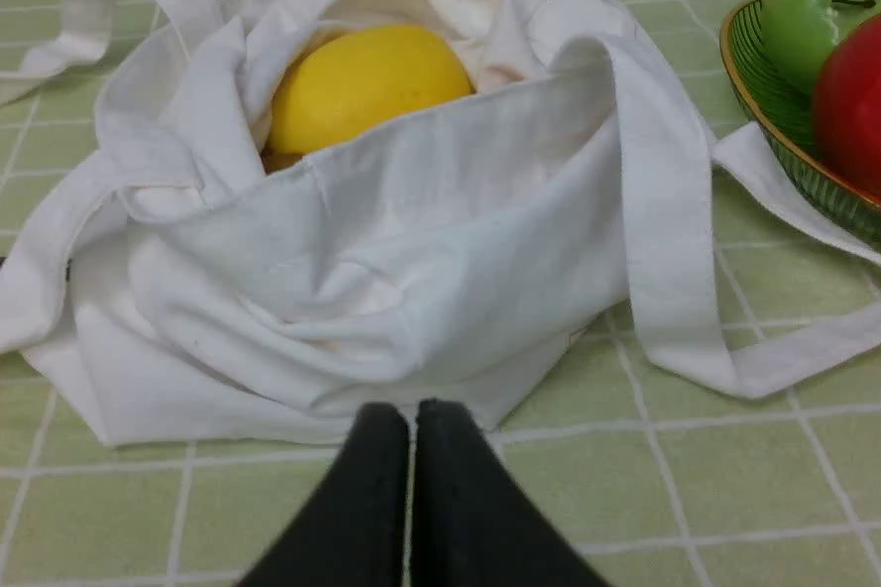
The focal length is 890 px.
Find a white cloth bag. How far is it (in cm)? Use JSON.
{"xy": [394, 273], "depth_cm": 23.9}
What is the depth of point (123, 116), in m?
0.298
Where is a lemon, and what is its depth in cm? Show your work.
Position in the image: (382, 72)
Opposite edges: (272, 115), (450, 48)
Span in the image = sqrt((450 - 272)**2 + (115 - 48)**2) = 190 px
True span ~ 7.2 cm
Distance = focal length * true span / span in the image = 890 * 7.2 / 190 = 33.7 cm
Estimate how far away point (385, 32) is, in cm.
34.6
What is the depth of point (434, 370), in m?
0.246
